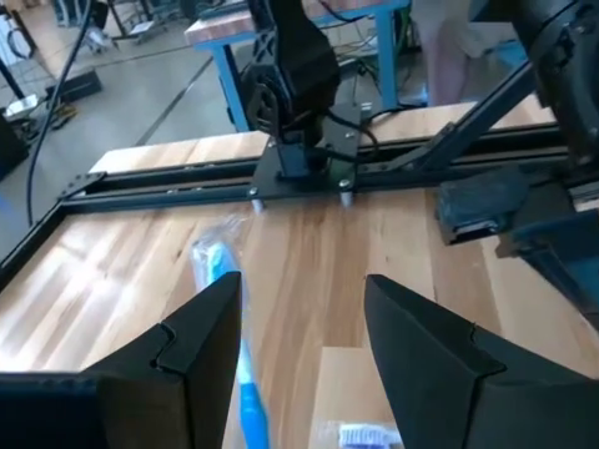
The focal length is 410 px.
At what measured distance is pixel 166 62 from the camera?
13.650 feet

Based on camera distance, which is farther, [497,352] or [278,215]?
[278,215]

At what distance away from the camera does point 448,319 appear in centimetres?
7.9

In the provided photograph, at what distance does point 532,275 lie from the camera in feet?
1.12

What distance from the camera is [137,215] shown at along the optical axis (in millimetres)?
537

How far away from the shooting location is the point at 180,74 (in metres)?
3.76

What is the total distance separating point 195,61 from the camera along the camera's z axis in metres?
3.94

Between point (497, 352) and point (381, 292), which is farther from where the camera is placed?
point (381, 292)

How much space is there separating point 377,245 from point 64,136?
3.57 m

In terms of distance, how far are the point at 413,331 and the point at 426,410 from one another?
0.048ft

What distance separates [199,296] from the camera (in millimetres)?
89

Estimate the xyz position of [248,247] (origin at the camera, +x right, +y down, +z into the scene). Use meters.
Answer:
(-0.056, 0.025, 0.440)

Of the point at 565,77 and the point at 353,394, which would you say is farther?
the point at 353,394

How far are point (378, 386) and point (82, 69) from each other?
16.436 ft

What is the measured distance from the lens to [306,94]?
397 millimetres

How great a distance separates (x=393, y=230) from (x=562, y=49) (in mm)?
248

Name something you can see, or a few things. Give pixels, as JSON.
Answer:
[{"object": "blue-headed toothbrush", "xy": [252, 409]}]

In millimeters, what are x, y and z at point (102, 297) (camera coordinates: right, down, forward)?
(-217, 81, 428)
